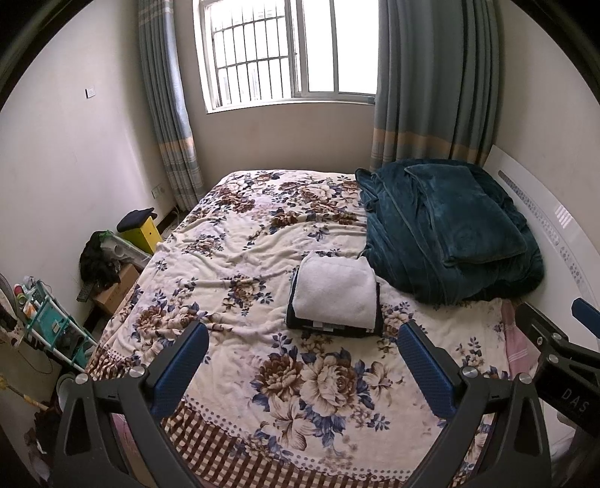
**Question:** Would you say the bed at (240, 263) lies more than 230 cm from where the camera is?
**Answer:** no

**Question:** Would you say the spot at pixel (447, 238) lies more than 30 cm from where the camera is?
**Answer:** yes

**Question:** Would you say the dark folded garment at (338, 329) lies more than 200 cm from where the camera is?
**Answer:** no

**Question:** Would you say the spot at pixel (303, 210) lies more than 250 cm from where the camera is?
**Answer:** no

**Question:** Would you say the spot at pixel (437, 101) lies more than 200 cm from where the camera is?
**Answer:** no

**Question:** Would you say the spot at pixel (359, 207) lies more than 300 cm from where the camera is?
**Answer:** no

